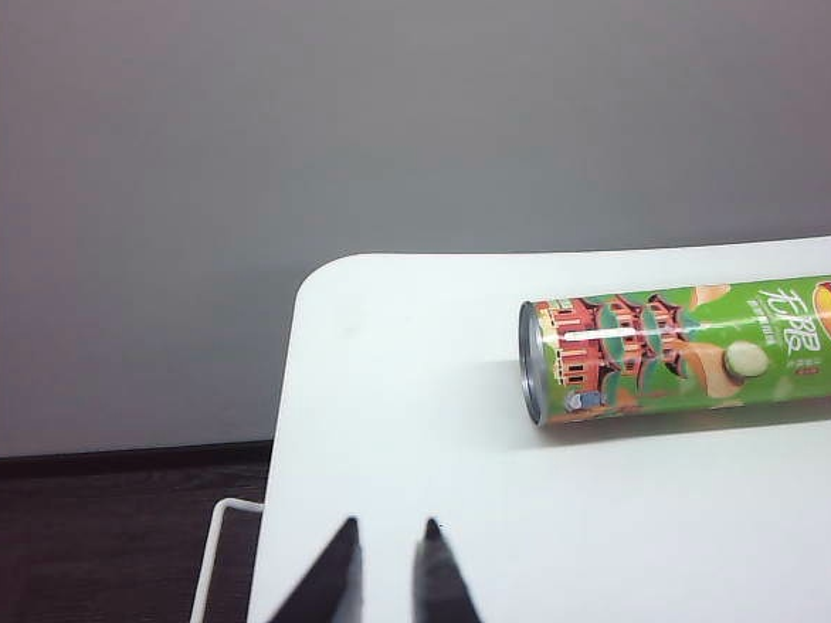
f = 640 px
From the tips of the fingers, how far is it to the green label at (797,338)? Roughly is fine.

About 289 mm.

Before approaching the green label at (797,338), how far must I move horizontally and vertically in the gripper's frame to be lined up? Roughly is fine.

Right 178 mm / down 99 mm.

